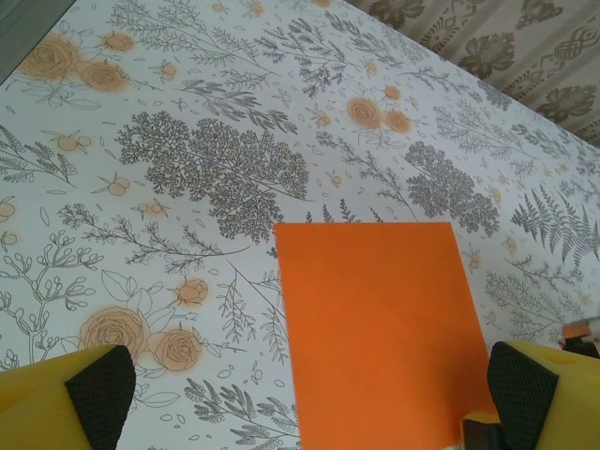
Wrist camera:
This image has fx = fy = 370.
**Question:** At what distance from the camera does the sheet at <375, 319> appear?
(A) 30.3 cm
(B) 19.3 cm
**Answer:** A

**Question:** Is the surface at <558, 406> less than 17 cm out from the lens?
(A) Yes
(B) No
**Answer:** A

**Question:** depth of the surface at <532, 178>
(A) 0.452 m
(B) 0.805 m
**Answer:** A

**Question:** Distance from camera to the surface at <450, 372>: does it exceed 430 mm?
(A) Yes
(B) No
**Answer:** B

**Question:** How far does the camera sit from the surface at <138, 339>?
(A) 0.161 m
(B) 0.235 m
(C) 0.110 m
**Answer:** B

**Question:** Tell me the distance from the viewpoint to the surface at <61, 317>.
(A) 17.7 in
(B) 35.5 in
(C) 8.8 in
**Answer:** C

